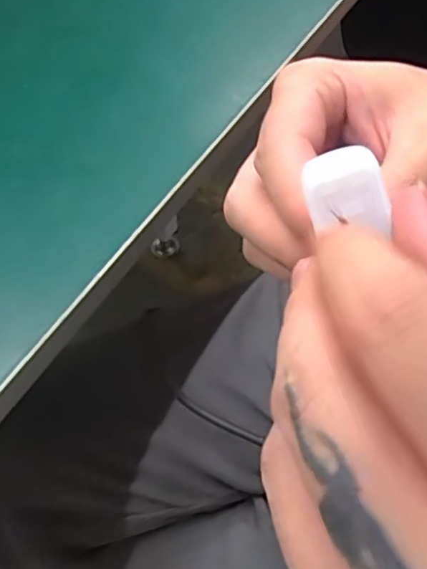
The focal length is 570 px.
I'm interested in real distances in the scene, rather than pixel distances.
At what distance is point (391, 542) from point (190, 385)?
12.10 inches

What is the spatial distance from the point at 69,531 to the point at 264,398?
156mm

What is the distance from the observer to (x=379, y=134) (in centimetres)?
19.1

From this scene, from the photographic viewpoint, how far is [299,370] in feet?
0.34

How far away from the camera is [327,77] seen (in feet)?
0.62

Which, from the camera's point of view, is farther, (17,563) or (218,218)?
(218,218)

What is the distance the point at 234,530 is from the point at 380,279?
0.35m

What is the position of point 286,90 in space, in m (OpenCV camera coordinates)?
(0.025, -0.065, 0.187)

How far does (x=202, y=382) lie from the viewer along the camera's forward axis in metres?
0.39

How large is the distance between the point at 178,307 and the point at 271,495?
0.33 m

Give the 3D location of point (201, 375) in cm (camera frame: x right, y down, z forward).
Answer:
(-0.8, 6.1, 39.0)

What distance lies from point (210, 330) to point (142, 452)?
0.308 feet

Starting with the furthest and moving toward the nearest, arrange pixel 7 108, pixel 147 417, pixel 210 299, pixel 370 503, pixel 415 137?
1. pixel 210 299
2. pixel 147 417
3. pixel 7 108
4. pixel 415 137
5. pixel 370 503

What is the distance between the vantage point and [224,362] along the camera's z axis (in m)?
0.40

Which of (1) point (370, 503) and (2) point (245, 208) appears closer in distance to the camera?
(1) point (370, 503)

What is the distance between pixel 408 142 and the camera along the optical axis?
0.590 feet

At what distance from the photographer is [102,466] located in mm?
373

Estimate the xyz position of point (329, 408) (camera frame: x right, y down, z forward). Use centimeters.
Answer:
(1.9, 2.0, 9.5)

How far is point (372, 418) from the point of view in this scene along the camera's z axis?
0.296ft

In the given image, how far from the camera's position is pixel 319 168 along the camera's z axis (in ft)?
0.45

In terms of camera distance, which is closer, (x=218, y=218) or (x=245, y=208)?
(x=245, y=208)

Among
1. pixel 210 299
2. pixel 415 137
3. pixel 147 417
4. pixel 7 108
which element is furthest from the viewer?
pixel 210 299
